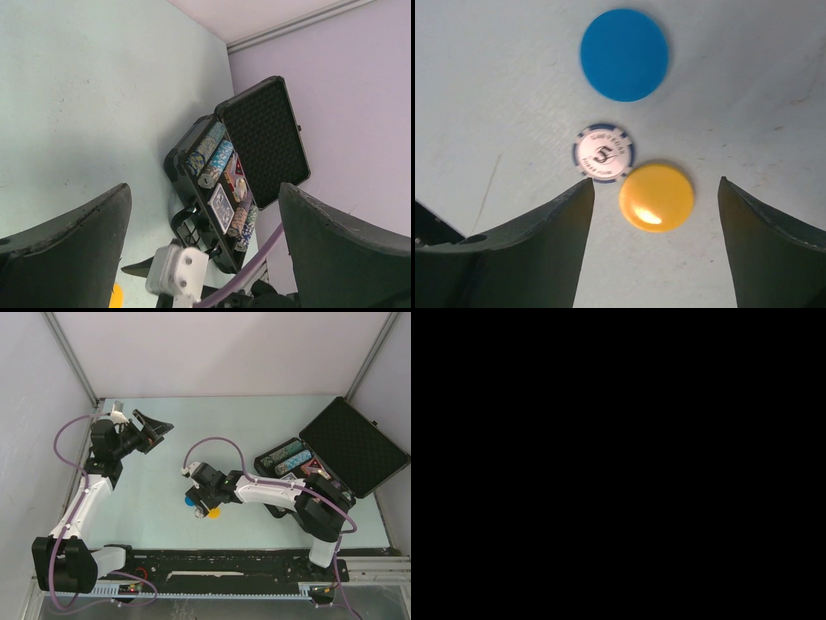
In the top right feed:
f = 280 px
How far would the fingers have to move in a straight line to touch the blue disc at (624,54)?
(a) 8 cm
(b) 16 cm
(a)
